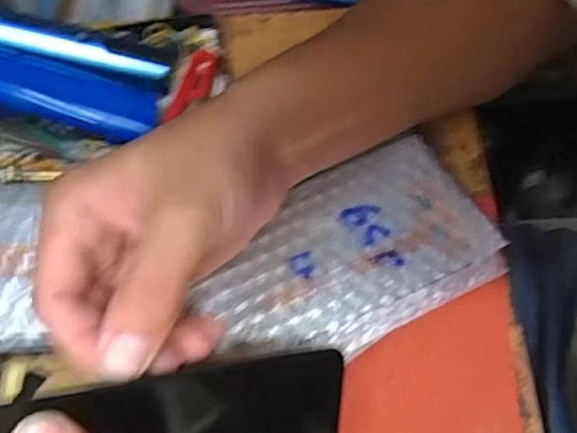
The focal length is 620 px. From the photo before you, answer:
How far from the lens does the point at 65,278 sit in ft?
0.763

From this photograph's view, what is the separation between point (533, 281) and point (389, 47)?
0.283 m

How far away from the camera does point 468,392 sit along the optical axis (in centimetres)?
32.0

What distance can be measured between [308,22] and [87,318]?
0.279 meters

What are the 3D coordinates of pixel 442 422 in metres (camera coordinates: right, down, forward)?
(0.077, 0.103, 0.312)

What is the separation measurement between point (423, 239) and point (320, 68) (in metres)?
0.108

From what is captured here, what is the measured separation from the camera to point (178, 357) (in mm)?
237

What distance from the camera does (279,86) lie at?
0.277m

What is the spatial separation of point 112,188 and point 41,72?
0.488 ft

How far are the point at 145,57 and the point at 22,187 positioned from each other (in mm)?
107

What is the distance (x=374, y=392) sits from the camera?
0.318 meters

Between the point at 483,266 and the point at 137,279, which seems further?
the point at 483,266

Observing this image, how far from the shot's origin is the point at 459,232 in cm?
33.6

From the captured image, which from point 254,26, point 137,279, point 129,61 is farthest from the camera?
point 254,26

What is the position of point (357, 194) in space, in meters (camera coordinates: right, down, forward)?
(0.037, -0.012, 0.338)

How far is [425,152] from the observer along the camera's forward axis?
35.2cm

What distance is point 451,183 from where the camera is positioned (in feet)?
1.144

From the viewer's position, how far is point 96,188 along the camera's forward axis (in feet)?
0.787

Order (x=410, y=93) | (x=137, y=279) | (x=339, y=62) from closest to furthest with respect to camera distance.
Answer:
(x=137, y=279) → (x=339, y=62) → (x=410, y=93)

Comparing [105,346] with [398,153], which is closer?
[105,346]

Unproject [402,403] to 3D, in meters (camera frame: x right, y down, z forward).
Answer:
(0.058, 0.095, 0.316)

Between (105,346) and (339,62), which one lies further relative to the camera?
(339,62)

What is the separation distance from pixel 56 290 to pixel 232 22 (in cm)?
25.6
